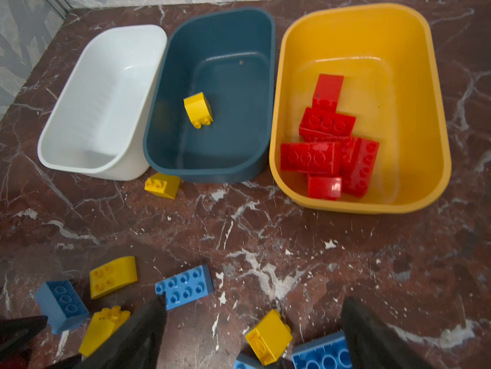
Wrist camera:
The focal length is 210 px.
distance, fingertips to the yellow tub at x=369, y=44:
347 millimeters
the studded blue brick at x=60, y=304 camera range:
264 millimeters
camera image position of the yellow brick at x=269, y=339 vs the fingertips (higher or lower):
Lower
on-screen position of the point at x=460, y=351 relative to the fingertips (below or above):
Below
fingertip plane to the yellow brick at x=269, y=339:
58 millimeters
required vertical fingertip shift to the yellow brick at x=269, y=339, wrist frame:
Down 131 millimeters
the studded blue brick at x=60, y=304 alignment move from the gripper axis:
Left 239 millimeters; down 157 millimeters
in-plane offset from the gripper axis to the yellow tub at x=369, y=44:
Right 170 millimeters; up 122 millimeters
